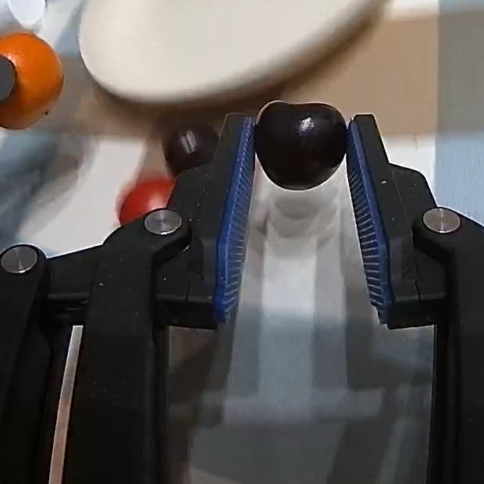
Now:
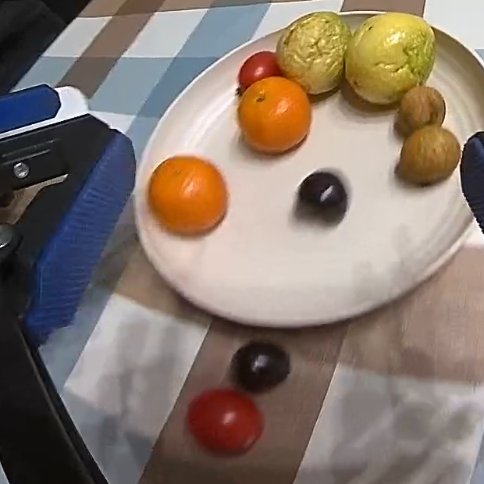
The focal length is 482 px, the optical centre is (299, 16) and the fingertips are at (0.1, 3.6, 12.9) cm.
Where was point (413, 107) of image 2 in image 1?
out of view
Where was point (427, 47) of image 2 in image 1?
out of view
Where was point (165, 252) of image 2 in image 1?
[105, 68]
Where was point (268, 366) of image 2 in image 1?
[197, 147]
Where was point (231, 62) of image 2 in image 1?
out of view
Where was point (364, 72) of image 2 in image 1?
out of view
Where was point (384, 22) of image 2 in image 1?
out of view
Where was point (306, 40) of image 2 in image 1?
out of view
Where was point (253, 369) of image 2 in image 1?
[182, 145]
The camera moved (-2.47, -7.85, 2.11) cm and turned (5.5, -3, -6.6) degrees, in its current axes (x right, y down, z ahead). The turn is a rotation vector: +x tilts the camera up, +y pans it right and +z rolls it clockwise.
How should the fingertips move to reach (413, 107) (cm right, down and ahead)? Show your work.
Same point in image 1: out of view, so can't triangulate
Depth ≈ 23.3 cm
Right of the camera ≈ 5.7 cm
Down from the camera ≈ 4.5 cm
Offset = (right, down, depth) − fingertips = (5.7, 4.5, 23.3) − (0.1, 3.6, 12.9) = (5.6, 0.9, 10.4) cm
Is that point where the fingertips would close? no
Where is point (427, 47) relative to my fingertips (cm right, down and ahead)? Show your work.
Same point in image 1: out of view, so can't triangulate
Depth ≈ 25.0 cm
Right of the camera ≈ 6.8 cm
Down from the camera ≈ 1.6 cm
Offset = (right, down, depth) − fingertips = (6.8, 1.6, 25.0) − (0.1, 3.6, 12.9) = (6.7, -2.0, 12.1) cm
Is that point where the fingertips would close? no
